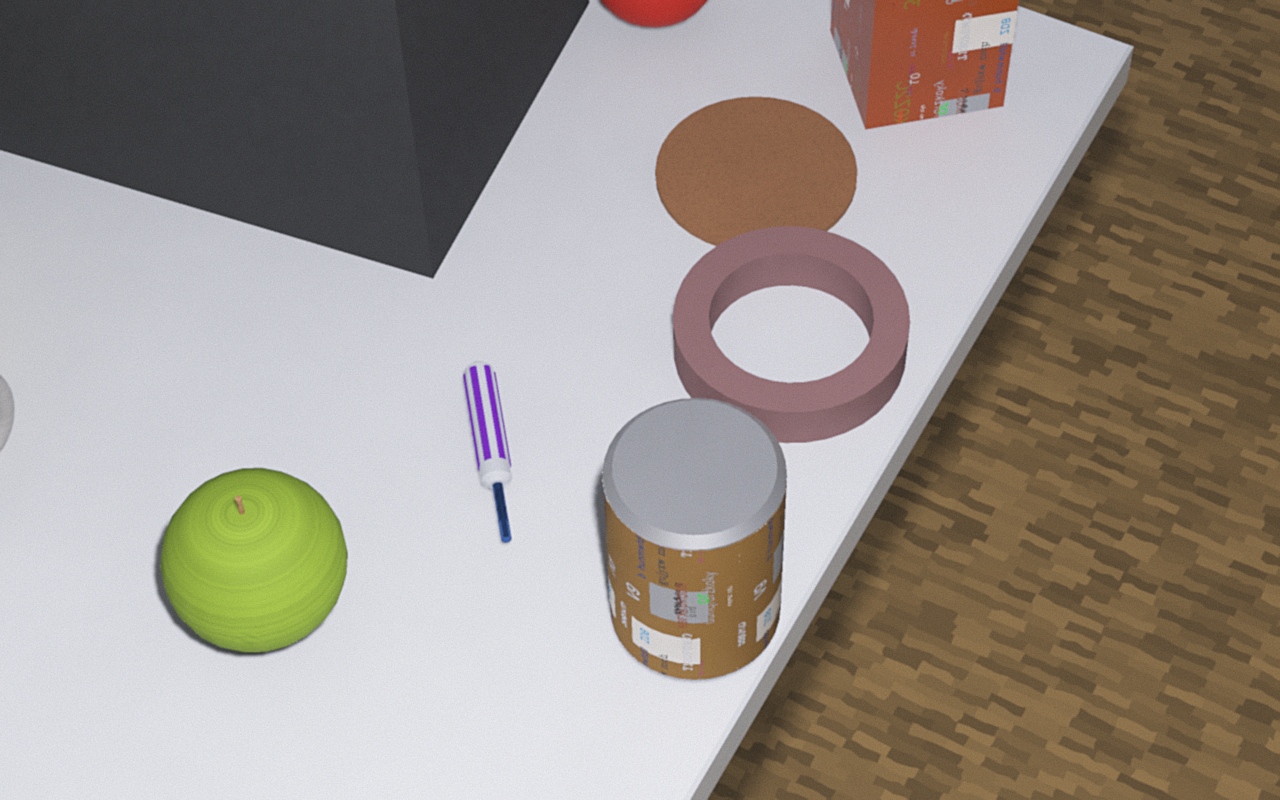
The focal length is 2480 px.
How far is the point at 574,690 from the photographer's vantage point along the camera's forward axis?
3.463ft

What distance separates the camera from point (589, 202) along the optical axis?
4.000ft

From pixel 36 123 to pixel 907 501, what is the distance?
3.749 feet

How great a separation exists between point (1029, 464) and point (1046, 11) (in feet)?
1.89

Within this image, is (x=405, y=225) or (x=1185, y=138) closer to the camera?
(x=405, y=225)

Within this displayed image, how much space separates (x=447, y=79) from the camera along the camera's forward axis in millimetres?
1132

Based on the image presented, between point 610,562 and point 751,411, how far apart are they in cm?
12.8

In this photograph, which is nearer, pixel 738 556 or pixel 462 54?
pixel 738 556

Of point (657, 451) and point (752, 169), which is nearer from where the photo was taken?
point (657, 451)

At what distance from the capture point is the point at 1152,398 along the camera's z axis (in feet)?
7.43

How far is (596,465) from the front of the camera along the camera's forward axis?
1125mm

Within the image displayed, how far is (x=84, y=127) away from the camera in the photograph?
120.4 cm

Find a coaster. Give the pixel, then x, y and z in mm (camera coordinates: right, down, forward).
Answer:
[755, 169], at (57, -114, 1225)

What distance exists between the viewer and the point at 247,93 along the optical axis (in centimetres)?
113.3

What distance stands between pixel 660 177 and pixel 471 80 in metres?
0.12

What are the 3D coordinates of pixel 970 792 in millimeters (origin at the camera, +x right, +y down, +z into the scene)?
(271, 321, 2030)

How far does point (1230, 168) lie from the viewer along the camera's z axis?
2.43 meters

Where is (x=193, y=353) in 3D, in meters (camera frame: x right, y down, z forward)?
(-0.210, -0.022, 1.168)
